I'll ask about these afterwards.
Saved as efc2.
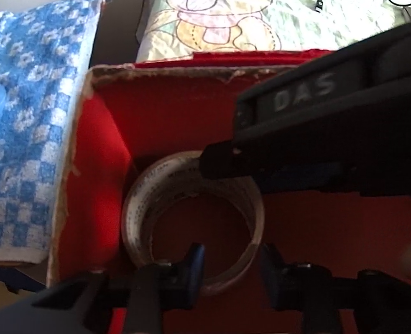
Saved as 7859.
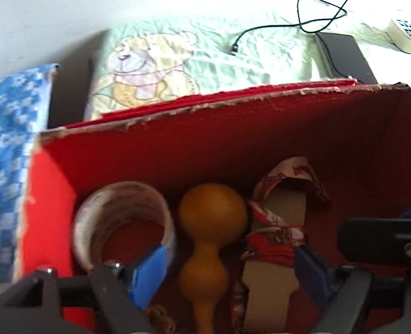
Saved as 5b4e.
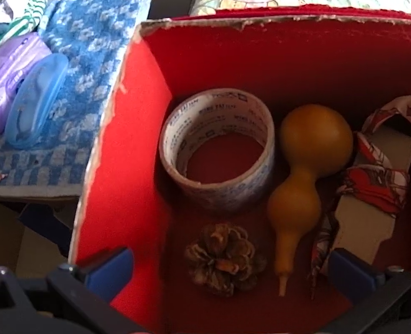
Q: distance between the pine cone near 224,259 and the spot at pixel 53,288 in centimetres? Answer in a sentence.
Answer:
My estimate is 13.0 cm.
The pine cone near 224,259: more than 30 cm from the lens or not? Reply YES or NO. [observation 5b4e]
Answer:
NO
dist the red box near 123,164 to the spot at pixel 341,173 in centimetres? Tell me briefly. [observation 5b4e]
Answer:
Roughly 15.6 cm in a straight line.
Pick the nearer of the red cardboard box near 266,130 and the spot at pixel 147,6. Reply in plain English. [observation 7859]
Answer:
The red cardboard box near 266,130, by the look of it.
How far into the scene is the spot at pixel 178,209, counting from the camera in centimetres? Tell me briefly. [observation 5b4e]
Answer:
Looks like 24.7 cm.
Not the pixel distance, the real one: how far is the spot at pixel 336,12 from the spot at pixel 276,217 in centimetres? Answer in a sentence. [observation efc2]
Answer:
I'd say 31.4 cm.
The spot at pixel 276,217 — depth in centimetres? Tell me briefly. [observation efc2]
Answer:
22.2 cm from the camera.
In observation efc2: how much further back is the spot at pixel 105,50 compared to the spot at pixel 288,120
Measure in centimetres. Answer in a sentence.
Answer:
It's 56.1 cm farther away.
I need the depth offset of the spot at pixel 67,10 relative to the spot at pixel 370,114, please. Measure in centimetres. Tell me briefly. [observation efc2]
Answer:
Estimated 35.6 cm.
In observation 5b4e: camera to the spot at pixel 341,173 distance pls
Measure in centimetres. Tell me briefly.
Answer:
Looks like 22.0 cm.
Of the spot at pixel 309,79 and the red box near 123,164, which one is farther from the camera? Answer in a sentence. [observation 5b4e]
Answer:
The spot at pixel 309,79 lies farther out.
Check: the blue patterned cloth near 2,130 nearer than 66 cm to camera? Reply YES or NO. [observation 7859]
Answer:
YES
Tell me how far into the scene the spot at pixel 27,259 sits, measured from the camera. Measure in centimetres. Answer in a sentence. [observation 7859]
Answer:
It's roughly 14.8 cm from the lens.
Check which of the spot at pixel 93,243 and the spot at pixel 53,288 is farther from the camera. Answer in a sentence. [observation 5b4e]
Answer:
It would be the spot at pixel 93,243.
